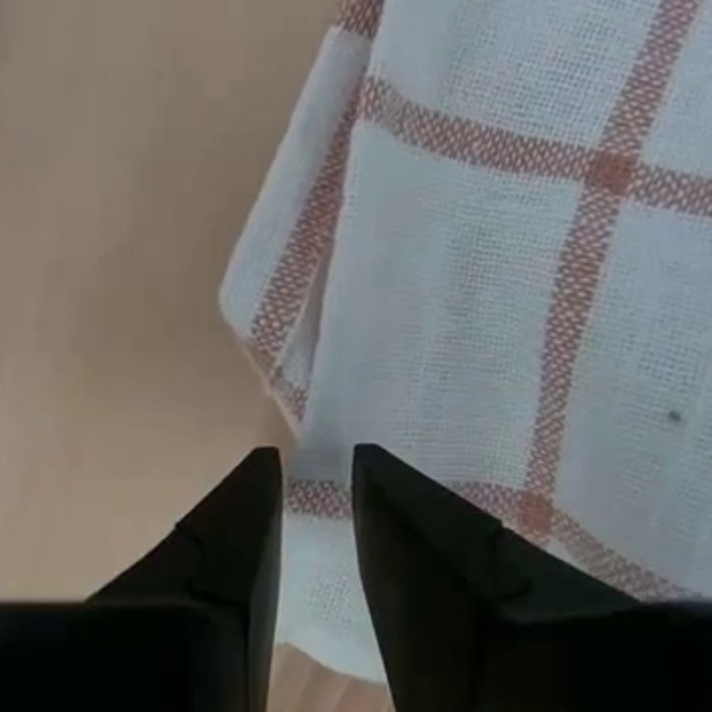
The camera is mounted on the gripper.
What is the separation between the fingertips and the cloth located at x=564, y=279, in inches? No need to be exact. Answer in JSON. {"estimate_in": 2}
